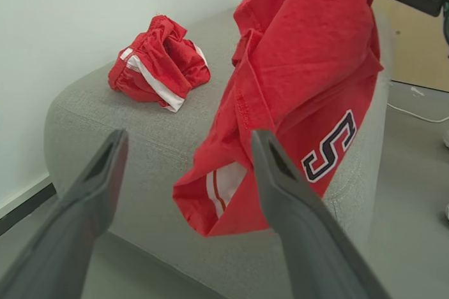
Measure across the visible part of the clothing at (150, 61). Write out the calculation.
Physical span ≈ 11.5 cm
Opposite edges: (132, 43), (186, 95)
Apparent span = √((186 - 132)² + (95 - 43)²) = 75 px
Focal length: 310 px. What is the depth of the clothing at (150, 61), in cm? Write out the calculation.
Distance = focal length · physical span / apparent span = 310 · 11.5 / 75 = 47.5 cm
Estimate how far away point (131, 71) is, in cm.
46.6
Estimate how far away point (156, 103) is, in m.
0.500
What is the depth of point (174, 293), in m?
0.587
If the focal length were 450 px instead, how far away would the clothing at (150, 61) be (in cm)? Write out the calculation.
Distance = focal length · physical span / apparent span = 450 · 11.5 / 75 = 69.0 cm
